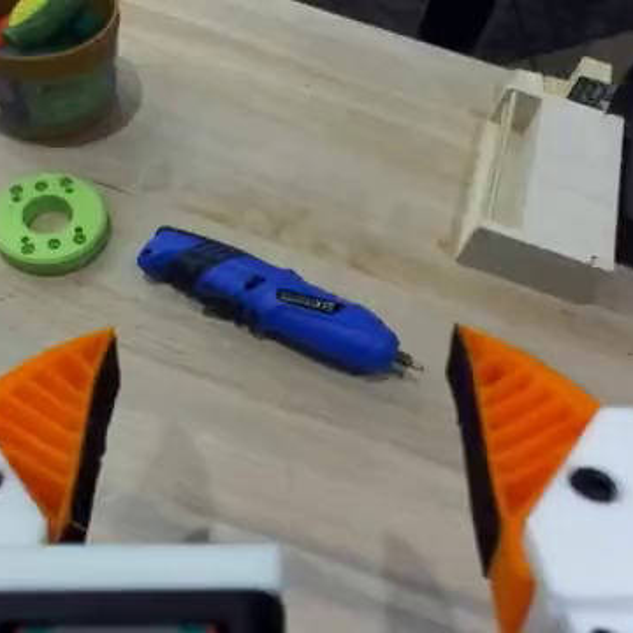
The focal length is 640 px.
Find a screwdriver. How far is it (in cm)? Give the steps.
Position in the image: (271, 308)
Endpoints: (144, 245), (411, 362)
Span in the image = sqrt((411 - 144)**2 + (362 - 245)**2) = 292 px
True span ~ 22.2 cm
Depth = focal length * true span / span in the image = 640 * 22.2 / 292 = 48.7 cm
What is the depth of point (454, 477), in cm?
45.9
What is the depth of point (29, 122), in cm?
53.0
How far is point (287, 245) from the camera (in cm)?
54.0
